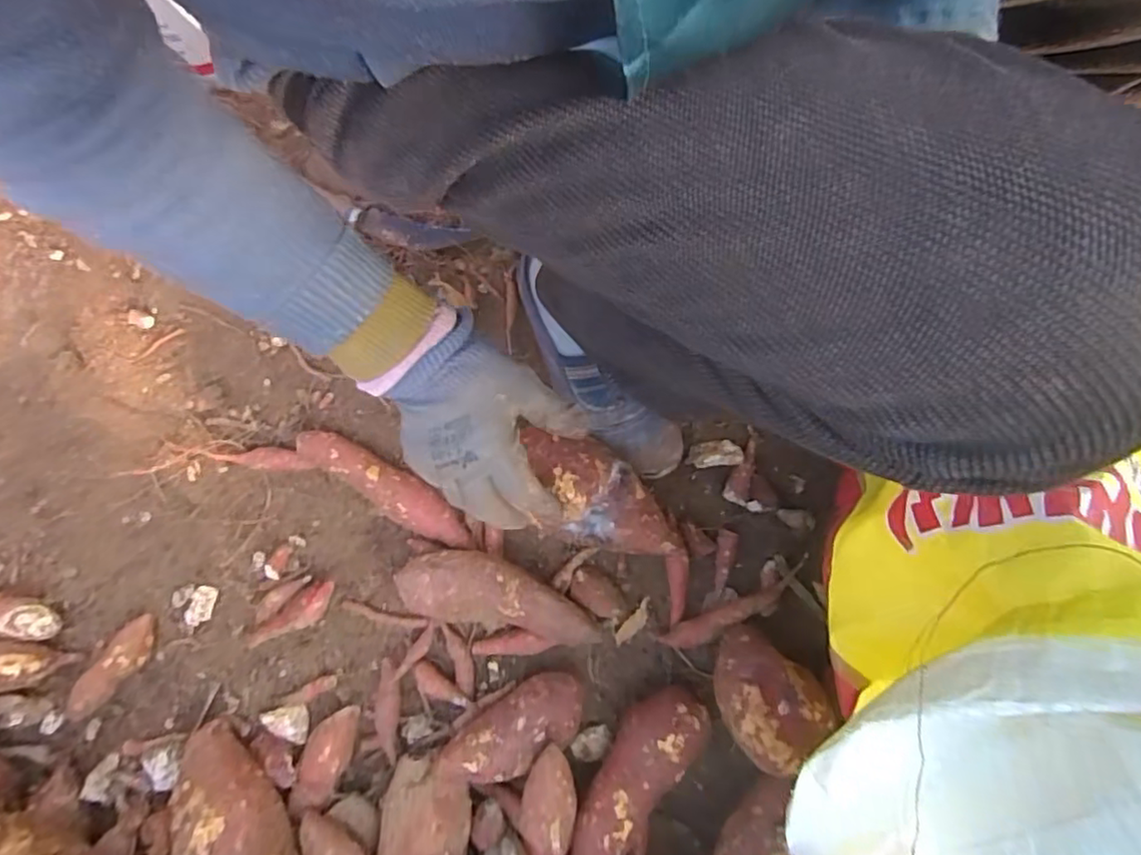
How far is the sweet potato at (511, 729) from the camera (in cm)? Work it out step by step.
Edge pixels: (449, 775), (581, 686)
True size ≈ 12.2 cm
Apparent size = sqrt((581 - 449)^2 + (775 - 686)^2) = 159 px
Focal length ≈ 610 px
Depth = focal length * true size / apparent size = 610 * 12.2 / 159 = 46.8 cm
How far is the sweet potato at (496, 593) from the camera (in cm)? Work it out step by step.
Edge pixels: (394, 577), (594, 622)
True size ≈ 16.8 cm
Apparent size = sqrt((594 - 394)^2 + (622 - 577)^2) = 205 px
Depth = focal length * true size / apparent size = 610 * 16.8 / 205 = 50.0 cm
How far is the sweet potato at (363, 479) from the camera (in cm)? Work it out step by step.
Edge pixels: (213, 449), (472, 546)
True size ≈ 24.1 cm
Apparent size = sqrt((472 - 213)^2 + (546 - 449)^2) = 277 px
Depth = focal length * true size / apparent size = 610 * 24.1 / 277 = 53.1 cm
